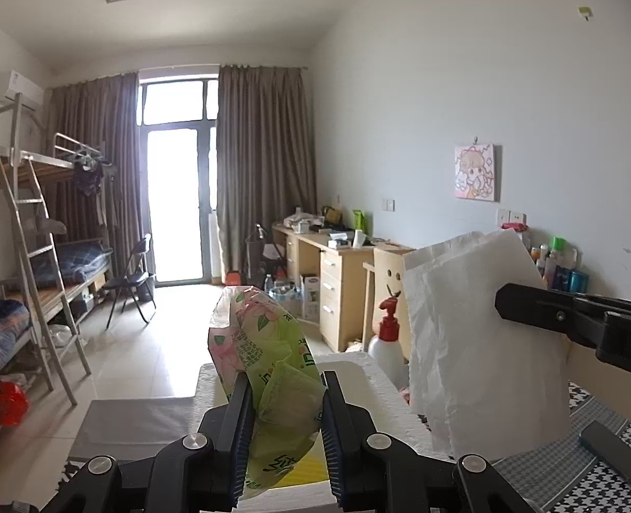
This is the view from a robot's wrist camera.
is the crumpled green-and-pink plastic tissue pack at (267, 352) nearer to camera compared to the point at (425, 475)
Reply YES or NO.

NO

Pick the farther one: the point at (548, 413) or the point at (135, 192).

The point at (135, 192)

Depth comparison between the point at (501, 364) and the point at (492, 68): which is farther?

The point at (492, 68)

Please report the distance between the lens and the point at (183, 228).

361.3 centimetres

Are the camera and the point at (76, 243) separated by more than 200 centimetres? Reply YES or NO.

YES

